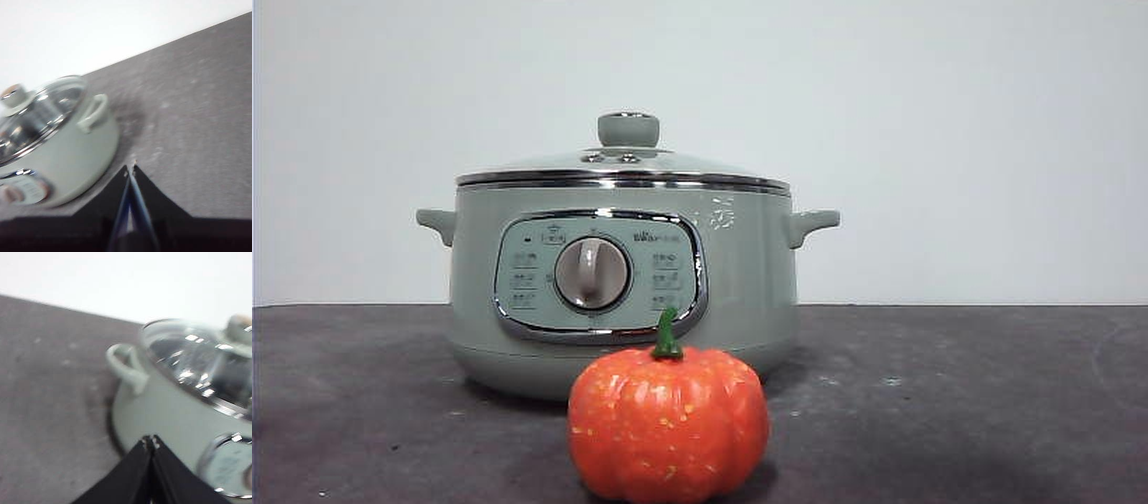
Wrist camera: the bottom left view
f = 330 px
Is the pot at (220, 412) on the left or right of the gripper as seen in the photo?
Pretty sure it's right.

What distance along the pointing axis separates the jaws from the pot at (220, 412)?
Estimated 16.5 cm.

